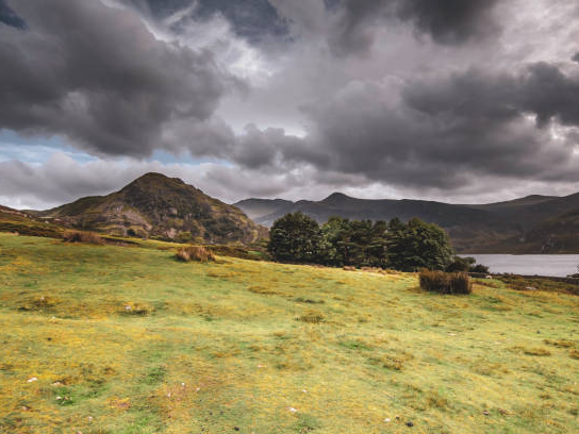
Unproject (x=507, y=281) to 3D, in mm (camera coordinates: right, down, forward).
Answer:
(22049, 6613, 30034)

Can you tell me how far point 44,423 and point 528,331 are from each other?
40.4 ft

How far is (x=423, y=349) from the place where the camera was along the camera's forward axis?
7.23 m

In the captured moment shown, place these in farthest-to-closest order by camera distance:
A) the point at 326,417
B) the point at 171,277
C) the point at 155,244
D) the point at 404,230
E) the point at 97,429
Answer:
1. the point at 404,230
2. the point at 155,244
3. the point at 171,277
4. the point at 326,417
5. the point at 97,429

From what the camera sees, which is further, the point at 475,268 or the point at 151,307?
the point at 475,268

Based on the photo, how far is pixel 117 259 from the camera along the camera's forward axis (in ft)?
52.0

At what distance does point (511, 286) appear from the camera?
21965 millimetres

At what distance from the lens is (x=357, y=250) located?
5098 centimetres

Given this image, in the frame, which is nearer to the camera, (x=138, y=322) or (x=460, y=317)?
(x=138, y=322)

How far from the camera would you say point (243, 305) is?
10.4 metres

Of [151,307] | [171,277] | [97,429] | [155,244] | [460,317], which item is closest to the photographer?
[97,429]

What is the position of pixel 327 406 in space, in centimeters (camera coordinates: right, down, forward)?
(53, 266, 411)

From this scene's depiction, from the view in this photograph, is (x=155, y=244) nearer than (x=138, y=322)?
No

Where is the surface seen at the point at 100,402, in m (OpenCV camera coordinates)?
(-2.40, 2.37, 3.72)

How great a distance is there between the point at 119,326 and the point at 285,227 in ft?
146

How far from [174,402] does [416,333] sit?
24.2ft

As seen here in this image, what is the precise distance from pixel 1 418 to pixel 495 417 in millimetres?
6192

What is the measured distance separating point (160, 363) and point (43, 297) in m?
5.63

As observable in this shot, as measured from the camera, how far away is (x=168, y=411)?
3.71 m

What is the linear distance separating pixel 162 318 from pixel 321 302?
6.37 meters

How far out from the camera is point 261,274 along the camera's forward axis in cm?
1751

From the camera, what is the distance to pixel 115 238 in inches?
1276

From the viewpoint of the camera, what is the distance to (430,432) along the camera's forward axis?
3712mm
